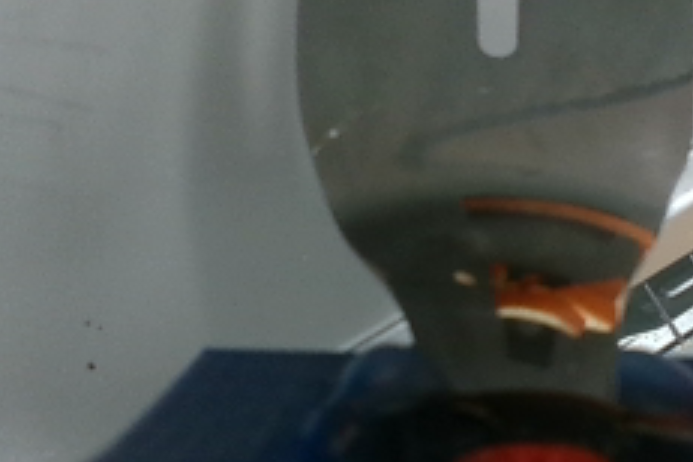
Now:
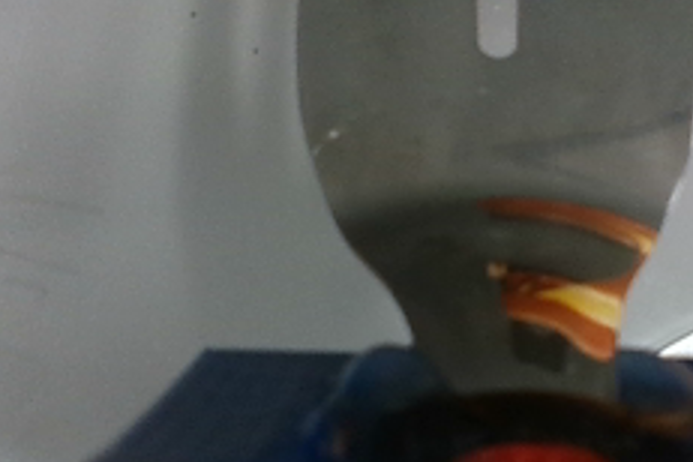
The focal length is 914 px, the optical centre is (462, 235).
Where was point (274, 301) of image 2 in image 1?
[284, 132]
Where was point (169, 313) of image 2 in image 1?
[182, 147]
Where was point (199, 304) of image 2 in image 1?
[210, 138]
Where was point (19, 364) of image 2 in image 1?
[39, 200]
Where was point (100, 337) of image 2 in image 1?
[116, 172]
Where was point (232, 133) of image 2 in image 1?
out of view
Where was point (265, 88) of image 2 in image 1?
out of view
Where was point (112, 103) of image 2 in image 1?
out of view
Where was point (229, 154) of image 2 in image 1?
out of view
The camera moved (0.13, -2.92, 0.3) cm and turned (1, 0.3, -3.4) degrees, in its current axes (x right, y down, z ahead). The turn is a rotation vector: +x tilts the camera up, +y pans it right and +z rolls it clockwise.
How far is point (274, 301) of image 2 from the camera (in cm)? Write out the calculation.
Same point in image 1: (284, 132)
Lens distortion: small
Without the rotation = (284, 132) rotated by (-1, -0.3, 3.4) degrees = (285, 138)
Parallax in y = 138 − 301 = -163 px
Pixels from centre = 138 − 235 = -97 px
Depth = (focal length × move down − pixels from centre × move ahead) ÷ parallax = (914 × (-2.92) − (-97) × 0.3) ÷ (-163) = (-2668.88 − (-29.1)) ÷ (-163) = -2639.78 ÷ (-163) = 16.2 cm
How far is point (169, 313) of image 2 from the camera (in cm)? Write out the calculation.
Same point in image 1: (182, 147)
Lens distortion: small
Without the rotation = (182, 147) rotated by (-1, -0.3, 3.4) degrees = (182, 146)
Parallax in y = 146 − 313 = -167 px
Pixels from centre = 146 − 235 = -89 px
Depth = (focal length × move down − pixels from centre × move ahead) ÷ parallax = (914 × (-2.92) − (-89) × 0.3) ÷ (-167) = (-2668.88 − (-26.7)) ÷ (-167) = -2642.18 ÷ (-167) = 15.8 cm
